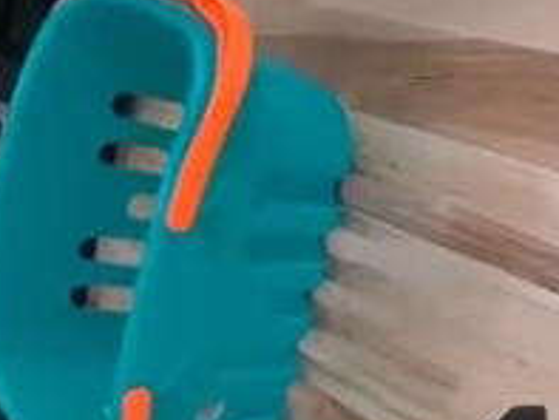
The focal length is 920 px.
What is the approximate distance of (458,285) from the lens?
37.9cm

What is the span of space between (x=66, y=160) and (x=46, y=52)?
0.190 ft

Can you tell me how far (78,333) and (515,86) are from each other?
28.8 centimetres

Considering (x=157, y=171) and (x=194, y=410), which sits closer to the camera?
(x=194, y=410)

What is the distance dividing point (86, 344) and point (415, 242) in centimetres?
21.8

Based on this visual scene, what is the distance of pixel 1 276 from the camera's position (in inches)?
20.28

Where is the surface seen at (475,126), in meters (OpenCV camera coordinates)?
(0.081, -0.035, 0.381)

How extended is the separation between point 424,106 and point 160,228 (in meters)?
0.124

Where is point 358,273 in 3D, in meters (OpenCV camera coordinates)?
(0.037, 0.029, 0.433)

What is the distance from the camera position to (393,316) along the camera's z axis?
41.0 cm

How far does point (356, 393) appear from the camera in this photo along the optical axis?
1.393 feet

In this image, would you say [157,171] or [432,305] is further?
[157,171]

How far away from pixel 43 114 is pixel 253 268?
14.8 centimetres

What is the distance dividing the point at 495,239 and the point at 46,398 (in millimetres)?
267

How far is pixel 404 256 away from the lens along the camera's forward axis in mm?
409

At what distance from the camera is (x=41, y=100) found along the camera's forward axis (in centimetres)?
49.6

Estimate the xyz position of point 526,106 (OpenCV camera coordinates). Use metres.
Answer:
(0.097, -0.042, 0.360)

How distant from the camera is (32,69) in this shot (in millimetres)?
488

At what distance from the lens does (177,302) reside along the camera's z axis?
389mm

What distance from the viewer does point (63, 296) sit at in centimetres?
53.3
